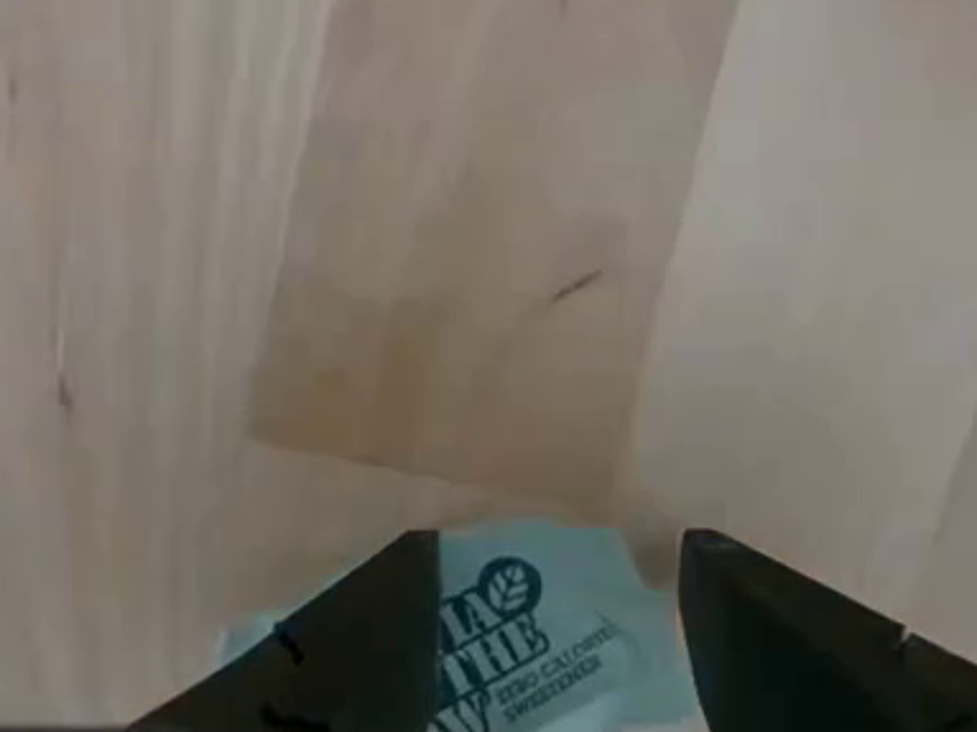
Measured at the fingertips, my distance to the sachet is 1.3 cm.
